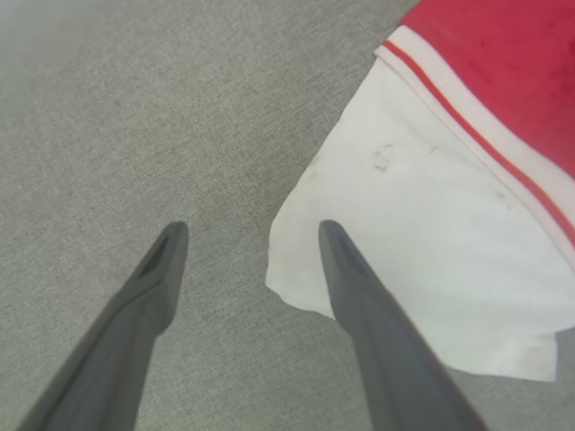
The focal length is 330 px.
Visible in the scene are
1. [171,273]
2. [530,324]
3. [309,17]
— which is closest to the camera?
[171,273]

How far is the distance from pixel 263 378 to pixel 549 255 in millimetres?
135

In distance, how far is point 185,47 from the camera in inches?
7.13

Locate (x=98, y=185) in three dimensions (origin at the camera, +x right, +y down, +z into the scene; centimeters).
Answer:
(-10.7, -1.7, 17.9)

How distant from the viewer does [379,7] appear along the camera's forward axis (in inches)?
6.54

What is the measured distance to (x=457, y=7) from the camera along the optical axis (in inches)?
6.17

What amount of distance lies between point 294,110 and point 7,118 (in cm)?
18.9

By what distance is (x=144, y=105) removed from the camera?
0.18 metres

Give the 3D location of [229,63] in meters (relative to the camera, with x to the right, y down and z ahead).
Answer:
(-0.032, -0.083, 0.175)

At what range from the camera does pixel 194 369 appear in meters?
0.16

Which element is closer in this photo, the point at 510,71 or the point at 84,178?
the point at 510,71

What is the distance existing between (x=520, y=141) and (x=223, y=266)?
0.14m

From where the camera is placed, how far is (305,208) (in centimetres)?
15.7

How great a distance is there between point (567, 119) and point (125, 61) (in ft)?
0.75

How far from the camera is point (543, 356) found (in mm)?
146

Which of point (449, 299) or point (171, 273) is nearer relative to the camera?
point (171, 273)

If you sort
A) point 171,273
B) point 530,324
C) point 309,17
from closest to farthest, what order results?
point 171,273 < point 530,324 < point 309,17

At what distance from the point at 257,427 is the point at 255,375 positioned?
0.03 metres

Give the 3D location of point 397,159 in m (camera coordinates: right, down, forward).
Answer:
(0.049, -0.025, 0.152)

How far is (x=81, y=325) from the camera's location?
174mm

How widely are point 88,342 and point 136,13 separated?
20.5 cm

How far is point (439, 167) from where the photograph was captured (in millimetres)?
148

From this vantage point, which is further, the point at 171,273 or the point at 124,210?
the point at 124,210
